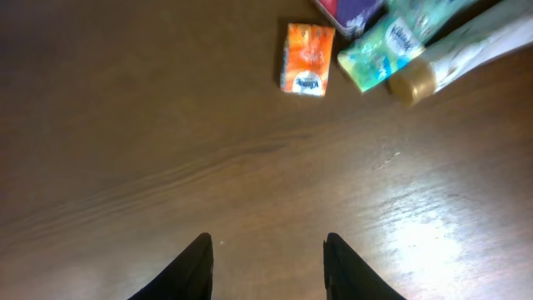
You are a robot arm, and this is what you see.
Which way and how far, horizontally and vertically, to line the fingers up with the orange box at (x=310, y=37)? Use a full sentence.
Getting the TCP in line with the orange box at (x=310, y=37) takes 5.1 cm to the right and 5.9 cm up.
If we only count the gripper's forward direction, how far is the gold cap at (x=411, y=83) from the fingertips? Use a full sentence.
Along where the gripper points, the separation between its tips and the gold cap at (x=411, y=83) is 22.3 cm.
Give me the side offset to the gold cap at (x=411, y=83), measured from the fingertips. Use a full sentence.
The side-to-side move that centers the gripper on the gold cap at (x=411, y=83) is 15.8 cm to the right.
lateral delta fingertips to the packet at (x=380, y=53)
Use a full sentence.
Laterally, the packet at (x=380, y=53) lies away from the gripper tips by 12.5 cm to the right.
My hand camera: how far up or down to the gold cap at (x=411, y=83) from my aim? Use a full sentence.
The up/down move of the end effector in its own frame that lines it up with the gold cap at (x=411, y=83) is 1.5 cm up.
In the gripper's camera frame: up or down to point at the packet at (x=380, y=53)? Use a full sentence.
To line up on the packet at (x=380, y=53), the camera view shows the gripper should go up.
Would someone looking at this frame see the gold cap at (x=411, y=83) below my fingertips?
No.
